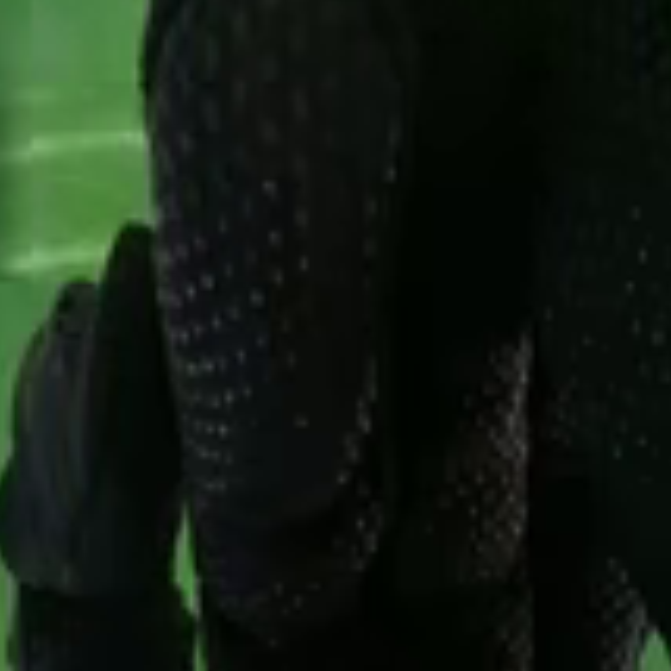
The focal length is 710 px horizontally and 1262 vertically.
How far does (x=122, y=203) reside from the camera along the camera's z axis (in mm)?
1200

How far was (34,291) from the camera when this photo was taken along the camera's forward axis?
3.979ft

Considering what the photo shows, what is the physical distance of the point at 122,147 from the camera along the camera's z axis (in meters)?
1.18

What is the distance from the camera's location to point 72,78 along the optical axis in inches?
45.26

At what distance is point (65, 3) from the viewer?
1.12 metres

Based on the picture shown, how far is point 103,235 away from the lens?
1.21 meters
